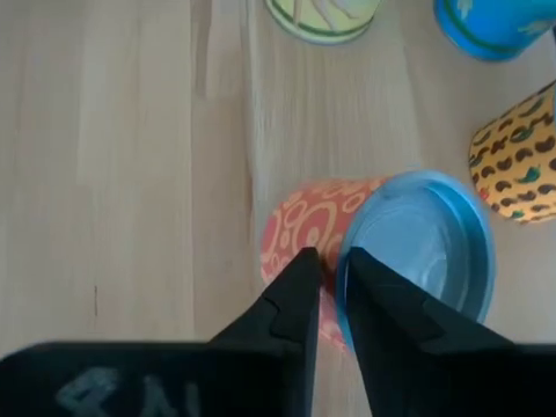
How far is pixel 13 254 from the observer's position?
294mm

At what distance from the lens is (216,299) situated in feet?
1.012

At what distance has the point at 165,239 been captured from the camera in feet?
1.029

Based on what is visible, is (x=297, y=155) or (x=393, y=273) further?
(x=297, y=155)

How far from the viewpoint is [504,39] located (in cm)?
20.8

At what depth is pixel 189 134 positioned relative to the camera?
1.110 ft

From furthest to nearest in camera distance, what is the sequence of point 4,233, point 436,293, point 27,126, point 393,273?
point 27,126 > point 4,233 > point 436,293 > point 393,273

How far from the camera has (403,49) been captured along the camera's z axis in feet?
0.700

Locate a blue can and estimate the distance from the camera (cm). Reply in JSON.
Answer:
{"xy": [492, 23], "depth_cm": 19.9}

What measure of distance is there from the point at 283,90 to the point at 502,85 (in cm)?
13.5

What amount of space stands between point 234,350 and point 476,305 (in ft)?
0.368

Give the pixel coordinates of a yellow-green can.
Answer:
(326, 12)

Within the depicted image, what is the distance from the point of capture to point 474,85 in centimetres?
21.6

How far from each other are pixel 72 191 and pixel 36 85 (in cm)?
10.3

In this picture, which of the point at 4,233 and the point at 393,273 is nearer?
the point at 393,273

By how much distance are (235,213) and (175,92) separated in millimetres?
127

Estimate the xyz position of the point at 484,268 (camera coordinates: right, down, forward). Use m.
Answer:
(0.068, 0.020, 0.121)

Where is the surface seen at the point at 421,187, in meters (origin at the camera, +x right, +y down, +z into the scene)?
(0.046, -0.007, 0.118)

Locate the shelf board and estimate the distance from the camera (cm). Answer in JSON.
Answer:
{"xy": [94, 174], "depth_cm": 31.8}

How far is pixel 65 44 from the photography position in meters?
0.341
